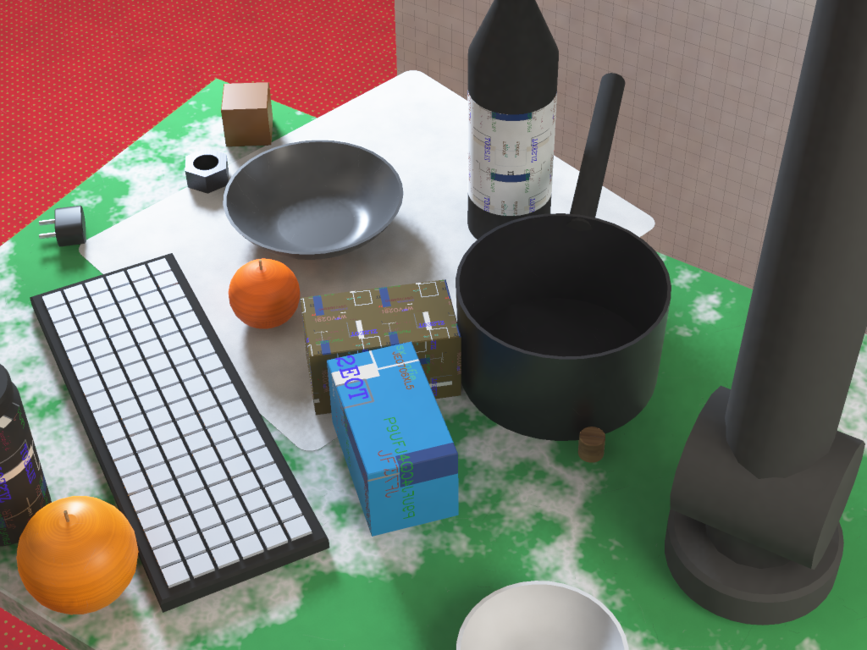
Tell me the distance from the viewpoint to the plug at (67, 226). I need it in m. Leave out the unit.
1.36
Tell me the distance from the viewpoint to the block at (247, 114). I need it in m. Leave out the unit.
1.45
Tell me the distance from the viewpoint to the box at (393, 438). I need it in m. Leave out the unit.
1.10
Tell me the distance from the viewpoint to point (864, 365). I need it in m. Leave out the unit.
1.25
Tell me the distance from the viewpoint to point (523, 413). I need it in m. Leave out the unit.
1.18
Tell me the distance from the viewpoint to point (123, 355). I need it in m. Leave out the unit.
1.25
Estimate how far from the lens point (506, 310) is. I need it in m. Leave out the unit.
1.30
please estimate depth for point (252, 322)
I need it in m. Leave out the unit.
1.27
